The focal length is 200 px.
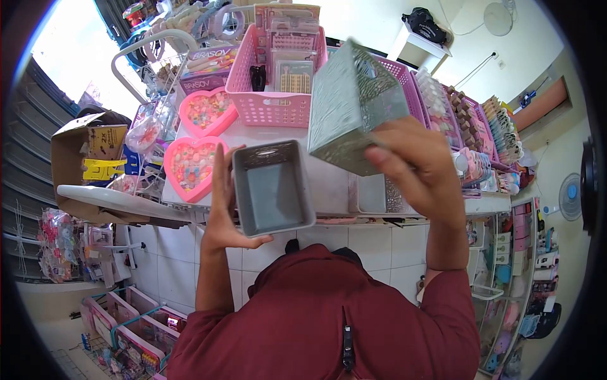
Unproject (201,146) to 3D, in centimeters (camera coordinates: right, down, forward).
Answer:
(-20.3, -8.2, 36.6)

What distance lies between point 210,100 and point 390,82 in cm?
38.6

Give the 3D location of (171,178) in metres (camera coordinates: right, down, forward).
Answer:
(-0.261, -0.016, 0.336)

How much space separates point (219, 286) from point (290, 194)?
23.8cm

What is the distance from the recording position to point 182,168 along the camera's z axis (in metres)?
0.356

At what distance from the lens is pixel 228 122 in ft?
1.289

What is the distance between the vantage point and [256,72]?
402 millimetres

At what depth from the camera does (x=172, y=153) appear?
354 mm

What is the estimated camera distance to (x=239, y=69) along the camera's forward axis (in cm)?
33.1

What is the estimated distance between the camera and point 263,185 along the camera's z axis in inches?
14.24

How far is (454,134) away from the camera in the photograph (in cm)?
38.2

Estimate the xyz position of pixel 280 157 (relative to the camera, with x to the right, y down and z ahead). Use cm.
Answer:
(-3.6, -5.3, 36.5)

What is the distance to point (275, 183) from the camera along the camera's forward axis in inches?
14.41

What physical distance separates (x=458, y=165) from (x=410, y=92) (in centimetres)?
25.1

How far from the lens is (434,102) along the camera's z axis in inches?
14.65
